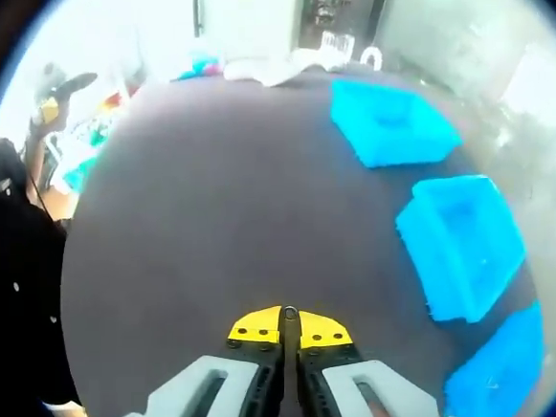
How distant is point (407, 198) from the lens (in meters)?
0.185

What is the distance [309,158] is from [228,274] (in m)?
0.140

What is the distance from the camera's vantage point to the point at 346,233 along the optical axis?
163 millimetres

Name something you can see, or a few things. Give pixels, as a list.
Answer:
- blue bins (455,241)

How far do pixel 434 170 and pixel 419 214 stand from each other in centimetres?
14.2

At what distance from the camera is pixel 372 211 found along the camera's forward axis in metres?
0.175

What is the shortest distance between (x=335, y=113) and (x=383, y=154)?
0.298 ft

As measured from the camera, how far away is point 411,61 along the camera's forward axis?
1.168ft

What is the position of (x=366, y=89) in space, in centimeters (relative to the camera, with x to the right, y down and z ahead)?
(11.8, -16.8, 22.8)

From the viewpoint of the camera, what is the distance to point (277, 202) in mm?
177

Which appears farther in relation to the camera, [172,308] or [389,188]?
[389,188]

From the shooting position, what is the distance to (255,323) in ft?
0.279

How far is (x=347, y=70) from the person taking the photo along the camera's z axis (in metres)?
0.385

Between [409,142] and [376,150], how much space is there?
0.043 metres

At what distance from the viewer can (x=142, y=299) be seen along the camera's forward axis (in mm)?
126

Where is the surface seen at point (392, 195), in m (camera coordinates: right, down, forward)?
(0.118, -0.014, 0.186)

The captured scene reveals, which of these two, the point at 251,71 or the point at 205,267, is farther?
the point at 251,71

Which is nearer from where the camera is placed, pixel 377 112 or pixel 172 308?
pixel 172 308
